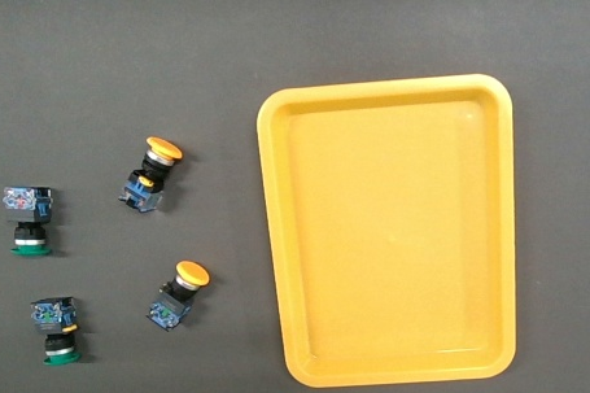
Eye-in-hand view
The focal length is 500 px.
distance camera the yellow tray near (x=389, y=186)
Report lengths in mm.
~559 millimetres

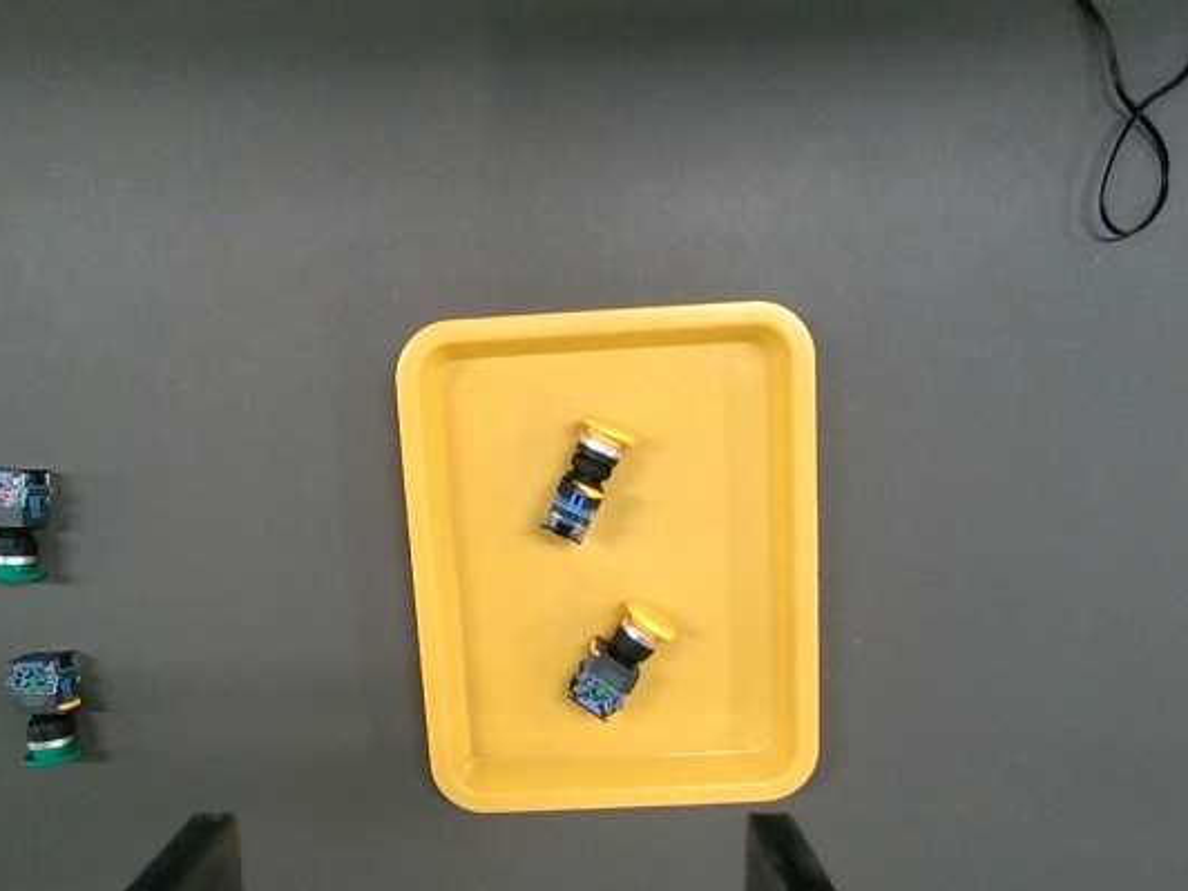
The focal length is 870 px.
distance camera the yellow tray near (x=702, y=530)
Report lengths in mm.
~586 millimetres

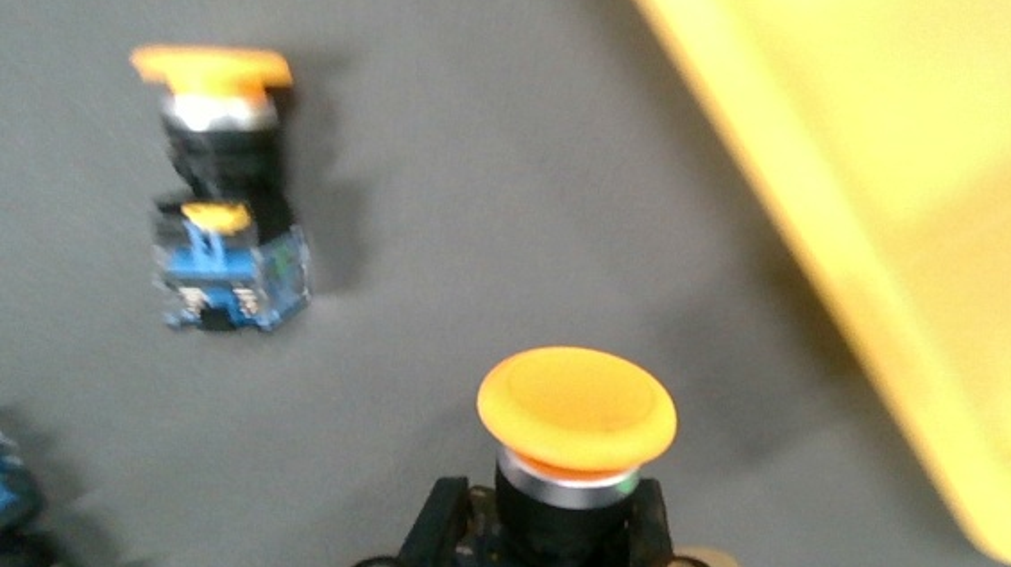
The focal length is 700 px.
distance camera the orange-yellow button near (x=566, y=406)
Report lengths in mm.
~141 millimetres

